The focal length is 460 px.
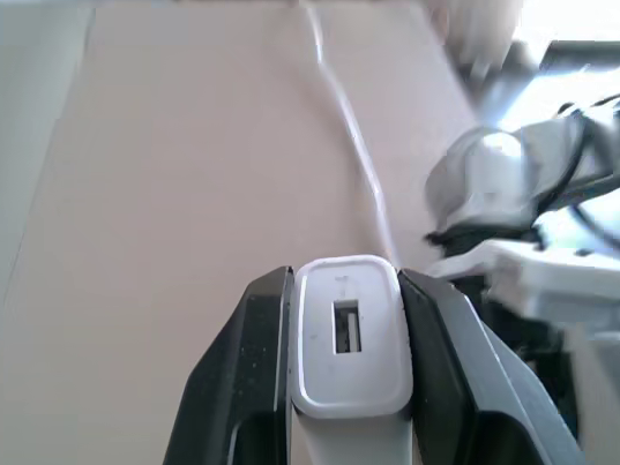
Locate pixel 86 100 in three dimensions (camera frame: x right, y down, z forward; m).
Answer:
(-0.221, -0.130, 0.446)

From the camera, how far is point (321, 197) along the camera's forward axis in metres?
0.380

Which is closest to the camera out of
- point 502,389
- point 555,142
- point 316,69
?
point 502,389

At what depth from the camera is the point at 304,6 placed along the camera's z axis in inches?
23.20

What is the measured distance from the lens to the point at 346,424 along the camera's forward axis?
0.236 ft

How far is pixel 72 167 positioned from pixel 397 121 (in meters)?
0.300

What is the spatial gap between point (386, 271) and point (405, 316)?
11 millimetres

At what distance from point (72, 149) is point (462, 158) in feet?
1.074

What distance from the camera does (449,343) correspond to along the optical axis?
0.066m

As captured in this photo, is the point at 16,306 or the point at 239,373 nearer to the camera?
the point at 239,373

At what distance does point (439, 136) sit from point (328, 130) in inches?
4.16

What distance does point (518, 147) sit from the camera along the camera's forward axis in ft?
0.895

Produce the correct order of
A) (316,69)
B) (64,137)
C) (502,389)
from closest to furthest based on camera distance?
(502,389) < (64,137) < (316,69)

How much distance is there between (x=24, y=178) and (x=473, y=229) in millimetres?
351

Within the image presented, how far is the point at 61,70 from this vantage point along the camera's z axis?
1.562ft

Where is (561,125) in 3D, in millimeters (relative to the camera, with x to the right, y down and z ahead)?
(153, -65, 281)

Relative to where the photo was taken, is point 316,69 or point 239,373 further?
point 316,69

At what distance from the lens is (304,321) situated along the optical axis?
0.272 feet

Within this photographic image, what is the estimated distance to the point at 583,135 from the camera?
0.277 m

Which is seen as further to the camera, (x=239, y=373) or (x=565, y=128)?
(x=565, y=128)

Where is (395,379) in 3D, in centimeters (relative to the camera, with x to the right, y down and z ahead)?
(1.4, 2.4, 7.3)

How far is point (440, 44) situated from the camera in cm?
54.9

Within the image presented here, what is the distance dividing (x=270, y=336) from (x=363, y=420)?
0.78 inches
